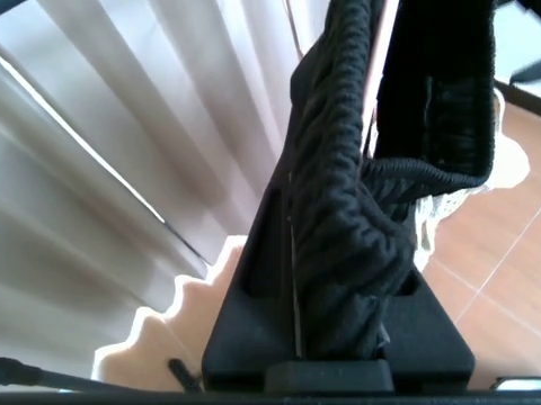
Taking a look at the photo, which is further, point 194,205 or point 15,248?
point 194,205

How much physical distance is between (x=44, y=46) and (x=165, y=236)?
2.176ft

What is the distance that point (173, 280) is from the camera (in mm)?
1402

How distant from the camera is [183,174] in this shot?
1164 mm

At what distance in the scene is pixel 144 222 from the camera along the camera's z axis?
1.135 m

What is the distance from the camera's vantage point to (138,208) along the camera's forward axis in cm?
109.1

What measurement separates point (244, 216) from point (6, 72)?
3.094 ft

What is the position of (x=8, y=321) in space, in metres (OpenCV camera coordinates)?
(-0.690, 0.314, 0.990)

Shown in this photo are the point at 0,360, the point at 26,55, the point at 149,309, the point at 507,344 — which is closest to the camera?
the point at 0,360

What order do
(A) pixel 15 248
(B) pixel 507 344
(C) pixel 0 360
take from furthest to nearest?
(B) pixel 507 344 → (A) pixel 15 248 → (C) pixel 0 360

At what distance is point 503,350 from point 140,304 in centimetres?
122.1

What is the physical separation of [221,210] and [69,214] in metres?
0.554

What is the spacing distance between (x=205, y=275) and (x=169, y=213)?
1.366ft

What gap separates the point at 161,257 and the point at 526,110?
1632mm

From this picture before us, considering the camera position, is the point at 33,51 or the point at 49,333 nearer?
the point at 33,51

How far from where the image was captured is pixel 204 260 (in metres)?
1.470

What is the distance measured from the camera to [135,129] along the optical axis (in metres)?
0.969

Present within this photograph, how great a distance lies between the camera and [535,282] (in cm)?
116.6

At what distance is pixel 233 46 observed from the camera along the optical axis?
1.030m

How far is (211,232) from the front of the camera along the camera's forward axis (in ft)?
4.640

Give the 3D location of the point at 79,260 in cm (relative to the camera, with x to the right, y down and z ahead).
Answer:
(-52.8, 16.1, 103.6)

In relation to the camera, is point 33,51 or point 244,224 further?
point 244,224

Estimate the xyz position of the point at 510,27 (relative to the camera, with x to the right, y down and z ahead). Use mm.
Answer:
(935, -685, 1372)
